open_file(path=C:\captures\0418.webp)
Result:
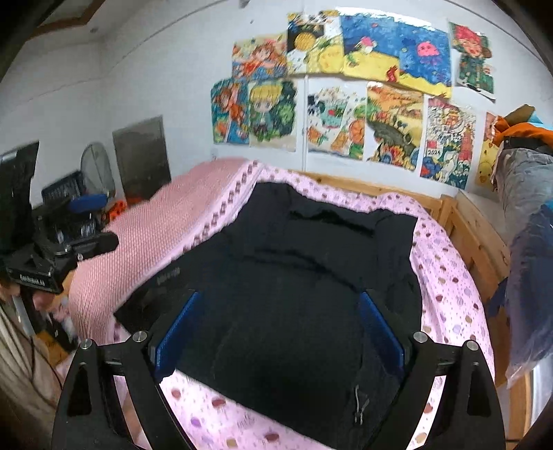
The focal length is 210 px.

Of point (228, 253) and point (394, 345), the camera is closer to point (394, 345).
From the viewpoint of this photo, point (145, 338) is 6.6 cm away.
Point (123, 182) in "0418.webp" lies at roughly 183.9 cm from the camera.
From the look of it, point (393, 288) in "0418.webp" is 37.3 cm from the camera.
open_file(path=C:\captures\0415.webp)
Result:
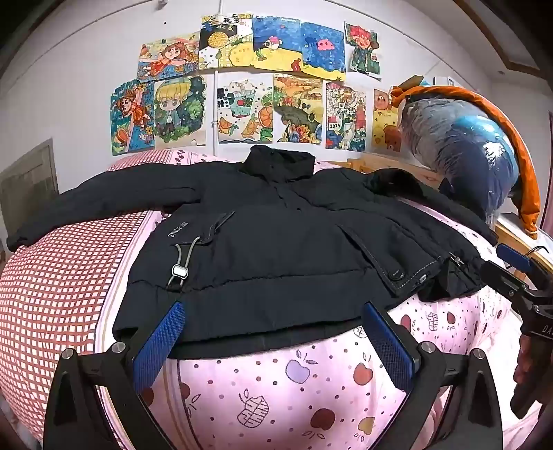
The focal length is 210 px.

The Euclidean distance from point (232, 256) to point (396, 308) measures 15.6 cm.
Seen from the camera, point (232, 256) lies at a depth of 17.0 cm.
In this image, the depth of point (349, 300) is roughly 14.7 cm.
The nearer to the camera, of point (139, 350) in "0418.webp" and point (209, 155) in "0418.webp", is point (139, 350) in "0418.webp".
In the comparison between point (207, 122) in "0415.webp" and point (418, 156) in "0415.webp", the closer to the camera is point (418, 156) in "0415.webp".
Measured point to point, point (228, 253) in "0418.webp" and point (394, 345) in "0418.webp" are 43.7 cm apart.
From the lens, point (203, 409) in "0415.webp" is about 8.9 cm away.
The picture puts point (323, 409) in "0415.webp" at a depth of 9.4 cm.
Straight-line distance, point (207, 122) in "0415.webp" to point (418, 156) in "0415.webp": 93.2 cm.
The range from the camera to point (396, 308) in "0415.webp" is 16.9 cm.
